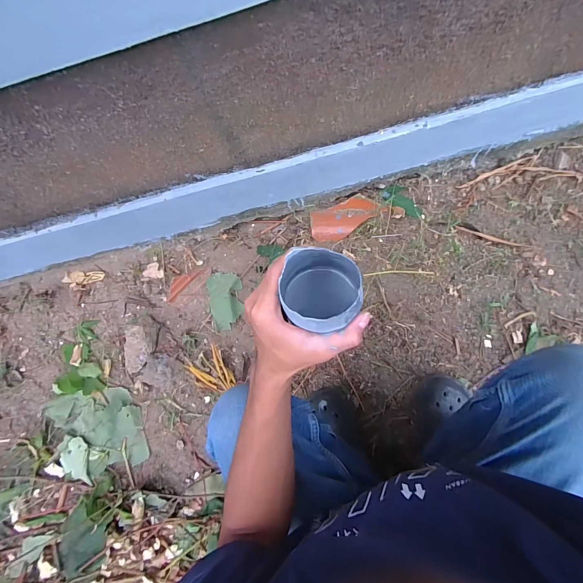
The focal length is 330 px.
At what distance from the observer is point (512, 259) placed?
76.1 cm

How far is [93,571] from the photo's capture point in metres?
0.71

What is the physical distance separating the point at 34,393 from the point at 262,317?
899mm

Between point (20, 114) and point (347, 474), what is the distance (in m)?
0.65

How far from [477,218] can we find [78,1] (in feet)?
2.68

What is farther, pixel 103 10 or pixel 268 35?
pixel 268 35

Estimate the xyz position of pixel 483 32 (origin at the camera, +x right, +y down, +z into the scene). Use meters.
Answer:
(0.268, -0.363, 0.456)

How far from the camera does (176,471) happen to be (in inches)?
29.79

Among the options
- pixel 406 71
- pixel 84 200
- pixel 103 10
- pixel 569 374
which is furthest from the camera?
pixel 84 200

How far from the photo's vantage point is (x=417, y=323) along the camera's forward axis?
76.4cm

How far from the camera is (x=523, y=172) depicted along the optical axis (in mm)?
791

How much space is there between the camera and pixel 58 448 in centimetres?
80.0

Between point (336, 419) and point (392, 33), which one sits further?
point (336, 419)

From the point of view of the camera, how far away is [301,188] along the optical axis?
2.366 feet

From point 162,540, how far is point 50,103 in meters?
0.86

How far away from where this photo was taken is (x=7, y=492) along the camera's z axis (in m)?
0.82

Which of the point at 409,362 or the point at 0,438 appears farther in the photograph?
the point at 0,438

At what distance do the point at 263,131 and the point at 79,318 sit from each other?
26.86 inches

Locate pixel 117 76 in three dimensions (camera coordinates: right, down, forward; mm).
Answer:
(-214, -264, 401)

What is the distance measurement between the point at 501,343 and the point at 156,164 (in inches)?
31.56

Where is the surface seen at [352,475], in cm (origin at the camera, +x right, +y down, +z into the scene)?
(8.8, 26.4, 46.9)

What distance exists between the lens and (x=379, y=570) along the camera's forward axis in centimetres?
23.0

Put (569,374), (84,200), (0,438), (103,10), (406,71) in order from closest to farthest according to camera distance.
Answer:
(103,10), (569,374), (406,71), (84,200), (0,438)
